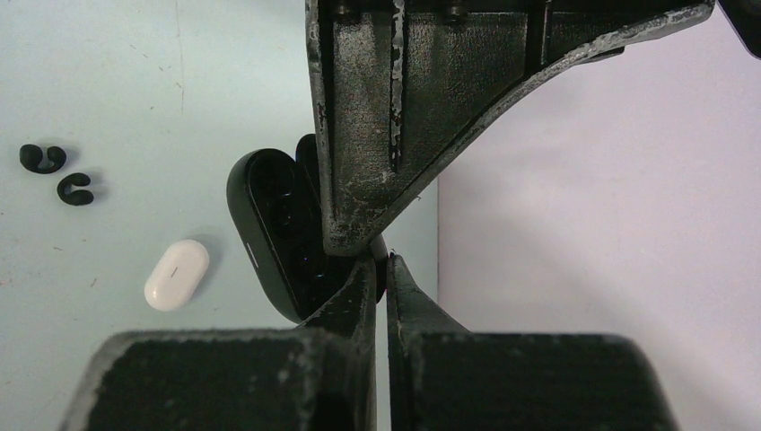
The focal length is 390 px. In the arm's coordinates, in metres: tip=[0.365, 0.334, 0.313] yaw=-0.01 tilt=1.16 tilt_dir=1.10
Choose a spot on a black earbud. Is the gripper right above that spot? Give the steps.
Black earbud: pixel (30, 153)
Going straight down, the gripper lands at: (157, 251)
Gap right in the image: about -0.092 m
Gap up in the image: about 0.075 m
Image right, in the arm's axes = (cos(yaw), sin(yaw)) = (cos(-0.01), sin(-0.01)) = (1.000, -0.010)
Image up, in the arm's axes = (-sin(yaw), cos(yaw)) = (0.010, 1.000)
Move = gap right * image right + gap up * image up = -0.092 * (1.000, -0.010) + 0.075 * (0.010, 1.000) = (-0.091, 0.076) m
Goal = tip + move = (0.365, 0.334) + (-0.091, 0.076) = (0.274, 0.410) m
Length of the move = sqrt((-0.091)^2 + 0.076^2) = 0.119 m
Lined up (within 0.02 m)? 0.119 >= 0.02, so no
